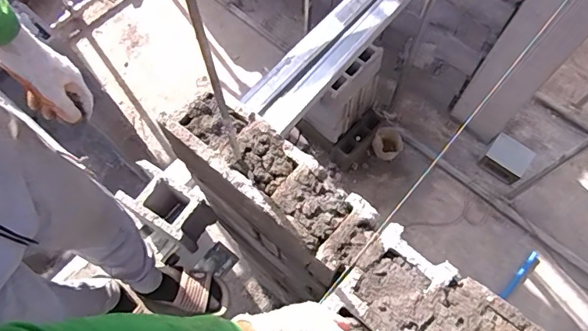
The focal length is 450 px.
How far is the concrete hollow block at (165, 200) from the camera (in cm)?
118.8
